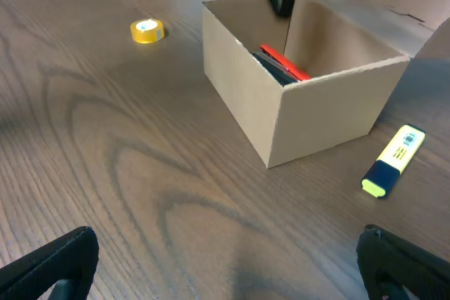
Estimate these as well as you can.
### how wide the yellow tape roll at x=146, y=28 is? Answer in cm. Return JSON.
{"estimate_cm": 5.3}

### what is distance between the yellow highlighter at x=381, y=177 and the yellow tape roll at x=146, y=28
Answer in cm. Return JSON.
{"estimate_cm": 41.1}

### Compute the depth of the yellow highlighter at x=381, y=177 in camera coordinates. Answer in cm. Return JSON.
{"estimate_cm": 25.4}

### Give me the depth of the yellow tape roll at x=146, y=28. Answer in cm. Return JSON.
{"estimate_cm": 45.1}

